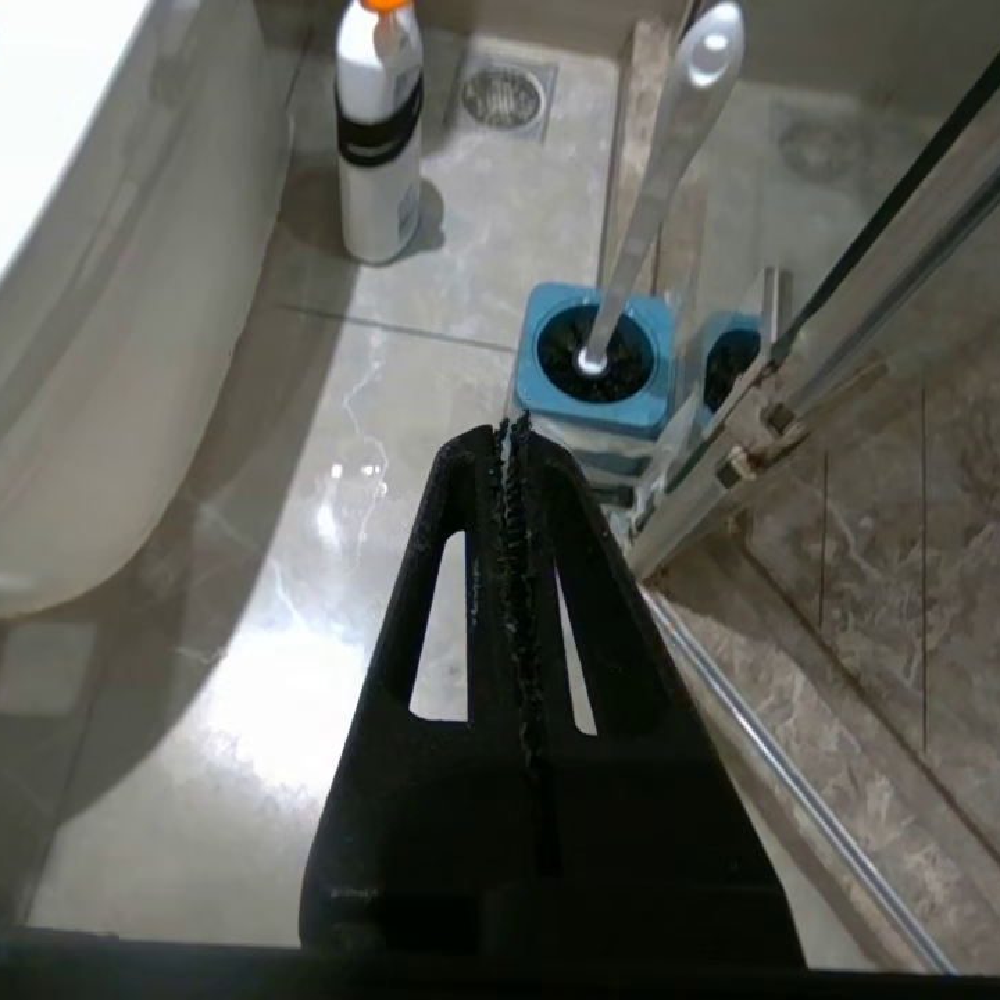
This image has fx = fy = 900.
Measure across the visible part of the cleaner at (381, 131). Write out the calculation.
True size: about 6.4 cm
Endpoints: (336, 131), (420, 131)
Size in the image = 420 - 336 = 84 px
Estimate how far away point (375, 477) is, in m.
0.730
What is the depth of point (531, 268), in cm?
80.6
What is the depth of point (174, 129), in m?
0.460
